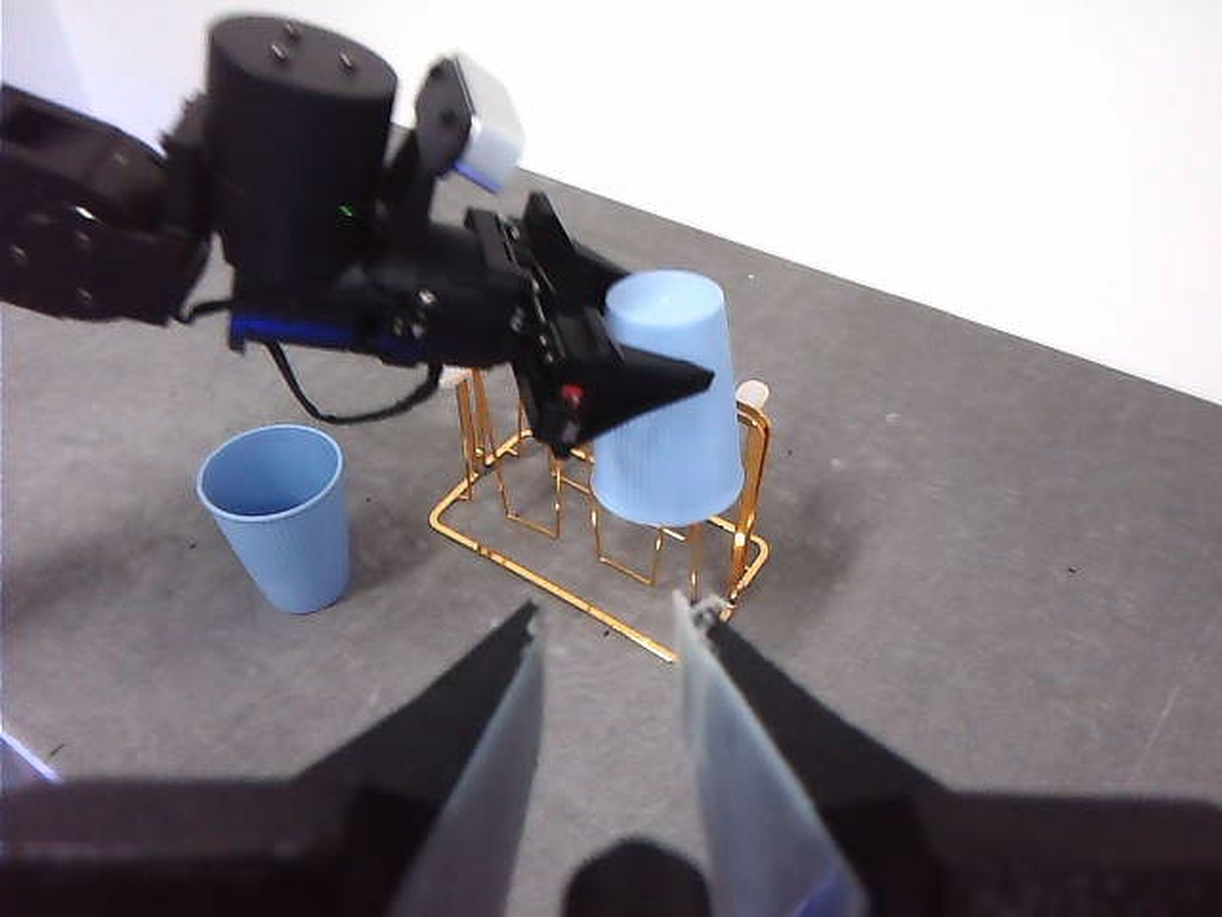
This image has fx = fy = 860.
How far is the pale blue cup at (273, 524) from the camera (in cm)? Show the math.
True size ≈ 11.8 cm
Endpoints: (266, 427), (279, 608)
Apparent size = √((279 − 266)² + (608 − 427)²) = 181 px
Depth = focal length × true size ÷ apparent size = 860 × 11.8 ÷ 181 = 56.1 cm
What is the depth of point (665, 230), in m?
0.953
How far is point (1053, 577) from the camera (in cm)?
62.3
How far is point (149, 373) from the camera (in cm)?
73.0
